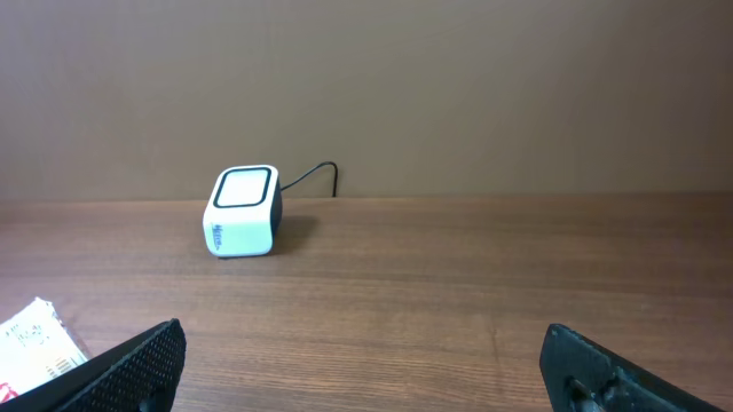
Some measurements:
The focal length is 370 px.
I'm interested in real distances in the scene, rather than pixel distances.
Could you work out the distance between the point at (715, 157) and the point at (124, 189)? Somewhere around 98.2 cm.
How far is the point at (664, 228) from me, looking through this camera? Estimated at 48.3 cm.
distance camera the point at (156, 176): 67.4 cm from the camera.
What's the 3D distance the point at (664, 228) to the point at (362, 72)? That's roughly 46.2 cm.
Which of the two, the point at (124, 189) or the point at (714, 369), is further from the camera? Probably the point at (124, 189).
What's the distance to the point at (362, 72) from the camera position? Roughly 55.0 cm.
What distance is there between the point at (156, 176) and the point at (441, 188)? About 51.1 cm, straight-line.
